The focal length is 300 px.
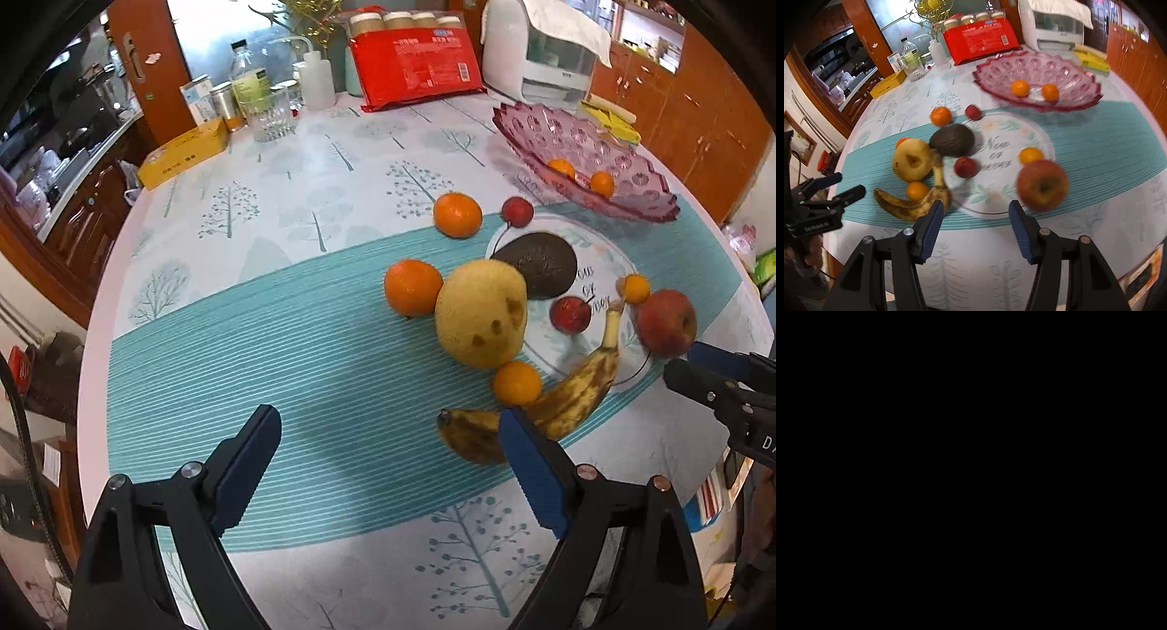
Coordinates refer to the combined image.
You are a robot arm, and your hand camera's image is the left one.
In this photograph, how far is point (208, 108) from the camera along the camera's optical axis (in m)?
0.406

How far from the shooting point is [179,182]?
379mm

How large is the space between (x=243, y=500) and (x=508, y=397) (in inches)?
6.28

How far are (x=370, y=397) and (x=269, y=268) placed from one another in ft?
0.512

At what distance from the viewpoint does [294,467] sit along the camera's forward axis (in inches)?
7.18

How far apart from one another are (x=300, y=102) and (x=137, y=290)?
46.0 centimetres

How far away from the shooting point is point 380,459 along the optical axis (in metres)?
0.184

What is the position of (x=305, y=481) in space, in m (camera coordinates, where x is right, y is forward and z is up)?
(-0.054, 0.178, -0.103)

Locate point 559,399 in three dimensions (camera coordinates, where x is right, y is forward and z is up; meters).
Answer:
(0.110, 0.162, -0.044)

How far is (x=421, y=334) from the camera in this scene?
22.5 cm

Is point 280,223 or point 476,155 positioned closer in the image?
point 280,223

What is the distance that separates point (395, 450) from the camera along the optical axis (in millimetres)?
186

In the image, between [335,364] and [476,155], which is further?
[476,155]

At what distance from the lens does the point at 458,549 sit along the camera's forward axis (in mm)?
151

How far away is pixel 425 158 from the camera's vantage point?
13.34 inches

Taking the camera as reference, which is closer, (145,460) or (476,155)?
(145,460)

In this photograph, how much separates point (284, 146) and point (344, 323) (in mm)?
341
